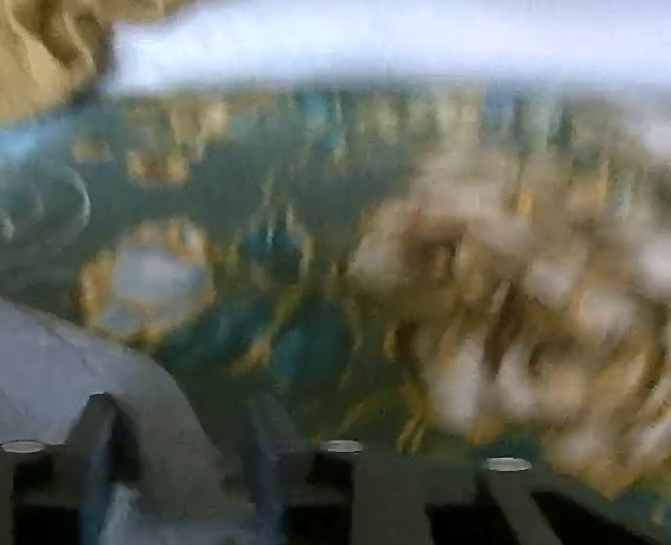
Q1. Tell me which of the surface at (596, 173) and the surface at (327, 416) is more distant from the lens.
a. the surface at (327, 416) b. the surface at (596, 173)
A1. b

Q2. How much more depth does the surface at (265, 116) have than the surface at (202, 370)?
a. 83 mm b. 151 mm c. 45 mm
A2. b

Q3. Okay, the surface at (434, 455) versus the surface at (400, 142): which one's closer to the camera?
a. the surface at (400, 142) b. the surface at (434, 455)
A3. b

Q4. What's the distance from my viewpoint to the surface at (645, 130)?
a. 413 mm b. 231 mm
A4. a

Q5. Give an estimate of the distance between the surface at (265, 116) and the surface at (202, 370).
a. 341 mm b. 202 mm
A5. b

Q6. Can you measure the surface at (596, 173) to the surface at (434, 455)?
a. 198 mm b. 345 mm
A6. a

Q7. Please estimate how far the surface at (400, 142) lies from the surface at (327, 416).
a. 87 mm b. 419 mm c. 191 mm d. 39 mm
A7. c

